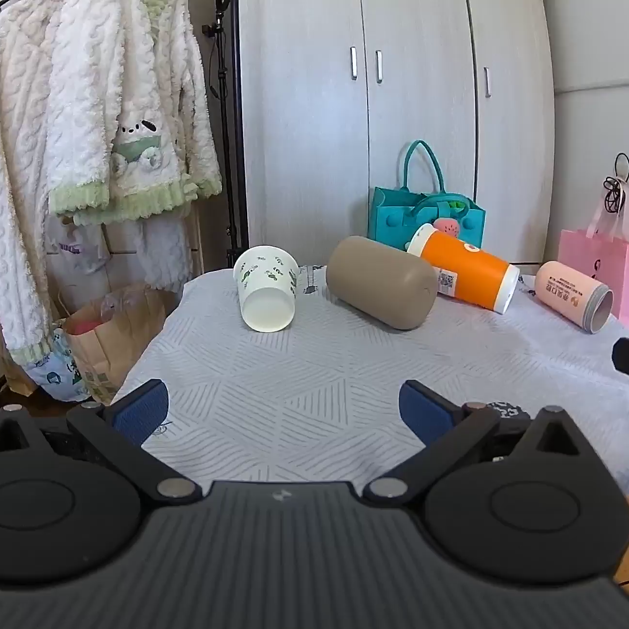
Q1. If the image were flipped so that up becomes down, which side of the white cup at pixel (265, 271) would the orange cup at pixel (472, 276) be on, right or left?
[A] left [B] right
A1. [B] right

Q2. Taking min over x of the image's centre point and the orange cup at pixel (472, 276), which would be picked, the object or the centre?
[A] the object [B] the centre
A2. [B] the centre

